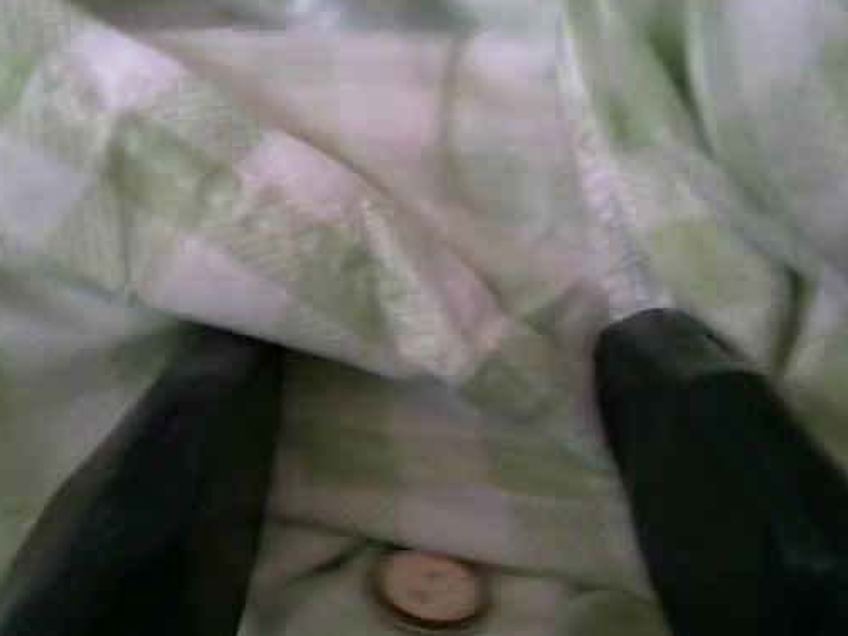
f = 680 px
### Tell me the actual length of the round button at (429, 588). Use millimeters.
15

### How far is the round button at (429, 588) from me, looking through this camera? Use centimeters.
8.7

